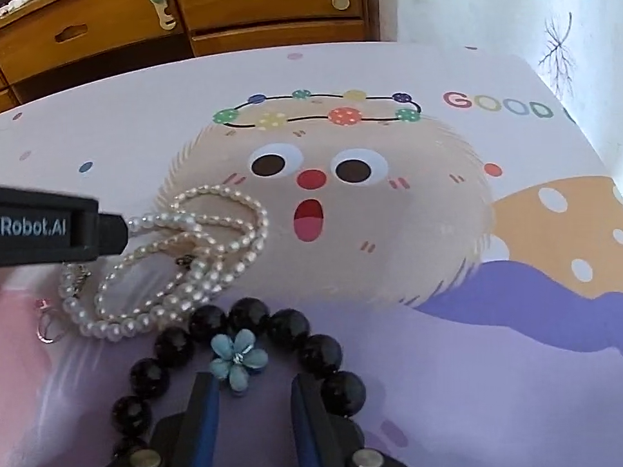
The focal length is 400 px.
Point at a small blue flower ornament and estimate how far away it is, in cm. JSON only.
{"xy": [239, 356], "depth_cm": 13.5}
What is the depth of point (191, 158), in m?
0.220
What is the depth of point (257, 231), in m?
0.177
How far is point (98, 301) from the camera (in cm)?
17.2
